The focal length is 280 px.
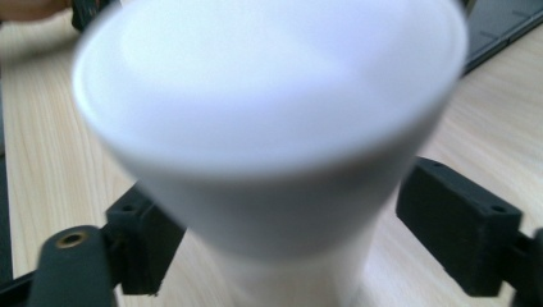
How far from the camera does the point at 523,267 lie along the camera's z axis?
0.198 feet

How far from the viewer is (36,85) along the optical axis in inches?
10.91

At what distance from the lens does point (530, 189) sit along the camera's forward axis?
6.15 inches

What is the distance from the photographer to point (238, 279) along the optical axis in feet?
0.46

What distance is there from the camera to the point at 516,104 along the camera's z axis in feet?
0.64

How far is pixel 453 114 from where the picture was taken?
195mm

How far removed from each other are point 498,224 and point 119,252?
3.46 inches

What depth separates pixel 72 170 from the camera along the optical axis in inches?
7.79

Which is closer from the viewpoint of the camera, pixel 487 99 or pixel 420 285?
pixel 420 285

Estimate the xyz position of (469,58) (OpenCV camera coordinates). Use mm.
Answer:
(162, -78, 226)

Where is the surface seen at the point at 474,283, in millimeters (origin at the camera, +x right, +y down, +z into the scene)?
(49, 31, 67)

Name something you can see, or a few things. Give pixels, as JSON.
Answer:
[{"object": "container", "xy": [275, 147]}]

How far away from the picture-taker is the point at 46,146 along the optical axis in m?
0.22

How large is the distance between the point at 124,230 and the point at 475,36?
0.31 m

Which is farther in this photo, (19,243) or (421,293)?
(19,243)

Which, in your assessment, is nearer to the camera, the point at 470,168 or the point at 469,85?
the point at 470,168

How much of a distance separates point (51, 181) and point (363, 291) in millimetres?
212
